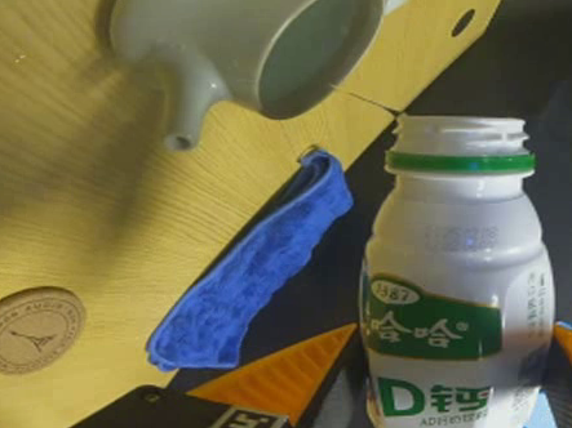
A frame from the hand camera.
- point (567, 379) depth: 90mm
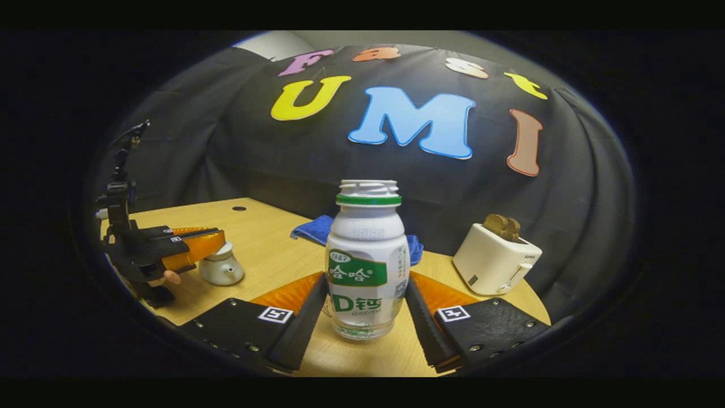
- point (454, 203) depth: 473mm
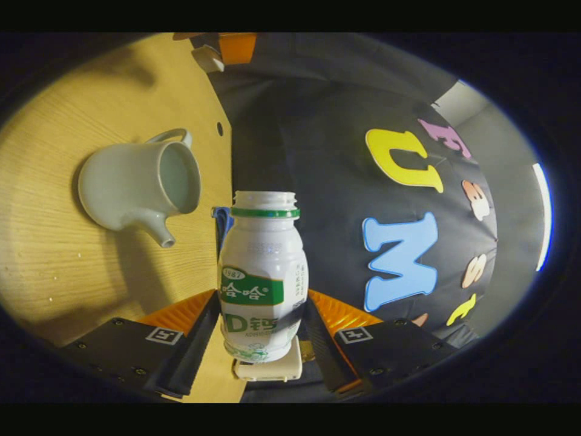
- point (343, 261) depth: 514mm
